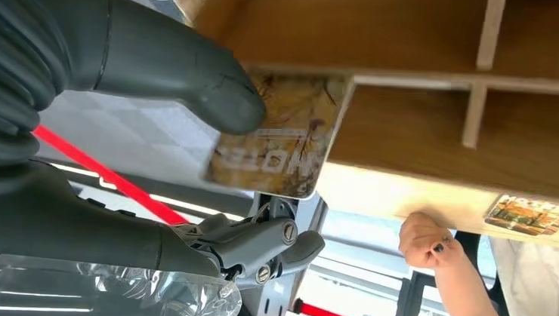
the point at (525,301) distance to camera	64.5 cm
lens-to-point at (346,186) distance	47.1 cm
distance camera to the point at (201,139)	250.8 cm
the point at (433,203)-the point at (202,130) closer to camera	the point at (433,203)
deeper object, the point at (331,170) vs the point at (537,313)	the point at (537,313)
